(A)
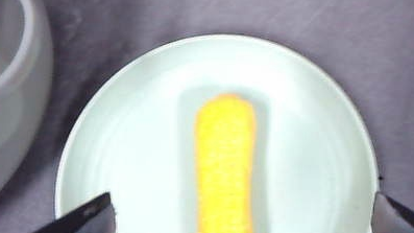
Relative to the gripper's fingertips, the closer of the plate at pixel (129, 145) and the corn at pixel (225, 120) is the corn.
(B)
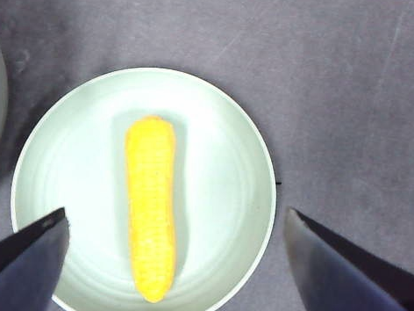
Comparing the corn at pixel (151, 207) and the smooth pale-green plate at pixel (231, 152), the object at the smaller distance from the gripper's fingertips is the corn.
